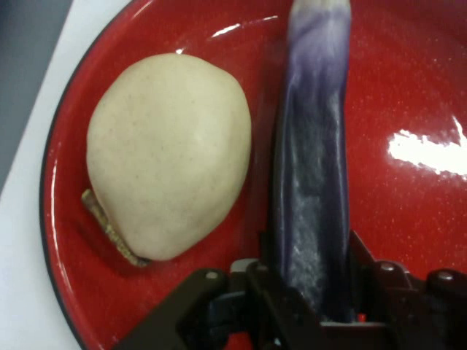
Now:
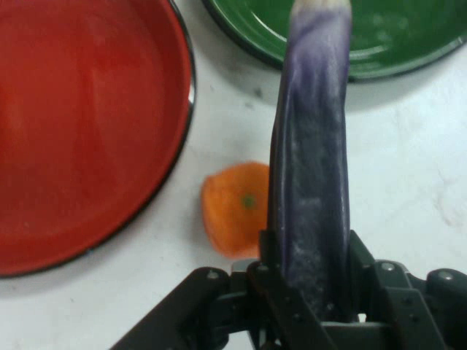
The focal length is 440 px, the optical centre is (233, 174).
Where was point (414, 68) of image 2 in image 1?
out of view
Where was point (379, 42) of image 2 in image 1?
out of view
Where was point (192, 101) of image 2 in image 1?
out of view
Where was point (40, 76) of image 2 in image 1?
hidden
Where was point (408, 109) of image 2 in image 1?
out of view
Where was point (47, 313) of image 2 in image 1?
out of view
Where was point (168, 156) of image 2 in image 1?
out of view
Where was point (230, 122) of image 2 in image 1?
out of view
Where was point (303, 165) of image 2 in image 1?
moved
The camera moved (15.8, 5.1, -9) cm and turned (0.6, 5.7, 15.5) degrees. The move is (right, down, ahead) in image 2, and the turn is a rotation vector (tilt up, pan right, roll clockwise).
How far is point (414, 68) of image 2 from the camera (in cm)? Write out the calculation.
Same point in image 1: out of view, so can't triangulate
Depth ≈ 29.3 cm
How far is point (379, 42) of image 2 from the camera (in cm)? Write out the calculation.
Same point in image 1: out of view, so can't triangulate
Depth ≈ 31.2 cm
